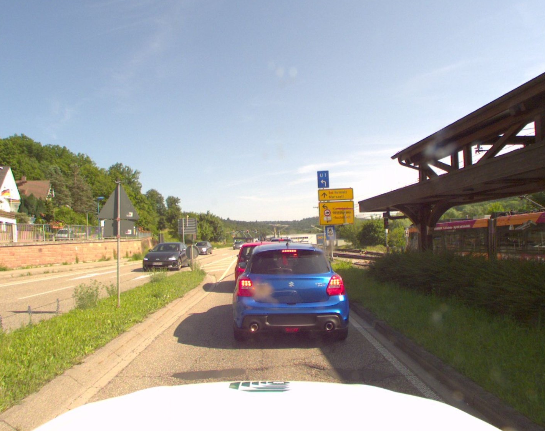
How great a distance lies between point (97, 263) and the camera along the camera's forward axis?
80.7 feet

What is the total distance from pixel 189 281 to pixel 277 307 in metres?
7.07

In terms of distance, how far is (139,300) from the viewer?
26.6 feet

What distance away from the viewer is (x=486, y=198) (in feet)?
39.8

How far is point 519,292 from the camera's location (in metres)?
5.85

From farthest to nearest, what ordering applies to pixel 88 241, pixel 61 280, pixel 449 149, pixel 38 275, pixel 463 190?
pixel 88 241, pixel 38 275, pixel 61 280, pixel 449 149, pixel 463 190

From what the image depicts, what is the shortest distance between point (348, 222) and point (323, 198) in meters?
1.77

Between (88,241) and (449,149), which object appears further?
(88,241)

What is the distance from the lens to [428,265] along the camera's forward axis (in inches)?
342

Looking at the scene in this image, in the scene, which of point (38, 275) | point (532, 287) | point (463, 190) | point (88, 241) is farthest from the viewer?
point (88, 241)

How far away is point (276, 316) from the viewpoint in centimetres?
529

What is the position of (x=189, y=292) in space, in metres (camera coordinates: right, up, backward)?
(-2.28, -2.08, -9.88)

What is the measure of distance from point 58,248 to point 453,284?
75.1 ft

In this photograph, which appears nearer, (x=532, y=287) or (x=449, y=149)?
(x=532, y=287)

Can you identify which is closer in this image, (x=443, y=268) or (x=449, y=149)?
(x=443, y=268)

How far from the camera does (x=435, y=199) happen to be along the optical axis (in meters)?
11.8

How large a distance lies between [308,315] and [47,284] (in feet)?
41.1

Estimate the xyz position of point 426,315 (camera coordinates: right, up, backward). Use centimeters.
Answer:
(244, -159, -599)

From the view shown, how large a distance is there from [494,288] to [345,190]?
43.7 ft

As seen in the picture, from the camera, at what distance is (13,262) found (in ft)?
62.9

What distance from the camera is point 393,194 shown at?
11873mm

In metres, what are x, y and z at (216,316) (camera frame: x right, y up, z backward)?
(-1.18, -2.06, -7.51)

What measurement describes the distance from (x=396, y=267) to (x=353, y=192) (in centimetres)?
955
